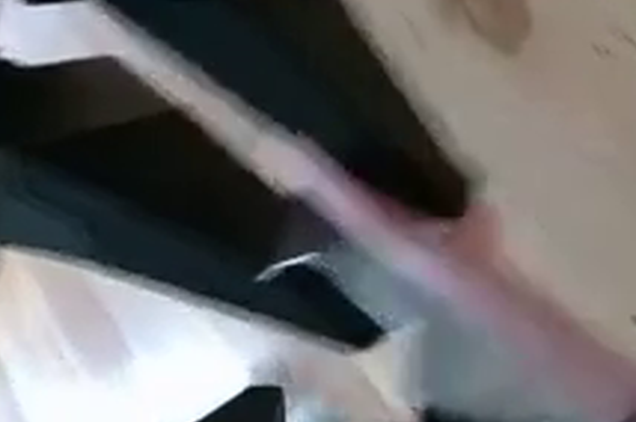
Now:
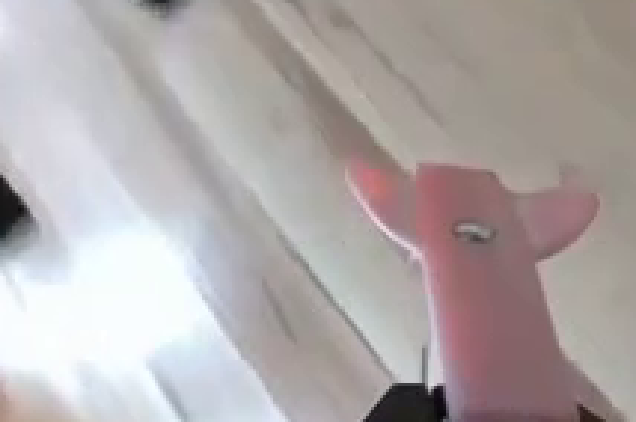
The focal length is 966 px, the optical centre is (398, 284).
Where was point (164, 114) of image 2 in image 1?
hidden
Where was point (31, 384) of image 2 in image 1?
out of view
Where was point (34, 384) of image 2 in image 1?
out of view
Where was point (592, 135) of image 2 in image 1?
out of view
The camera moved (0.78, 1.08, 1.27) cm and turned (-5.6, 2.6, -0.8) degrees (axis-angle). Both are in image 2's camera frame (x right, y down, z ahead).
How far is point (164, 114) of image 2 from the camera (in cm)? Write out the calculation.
Match in image 1: hidden, so can't triangulate
Depth by eye ≈ 30.6 cm
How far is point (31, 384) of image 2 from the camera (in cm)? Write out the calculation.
Match in image 1: out of view, so can't triangulate
Depth by eye ≈ 39.5 cm
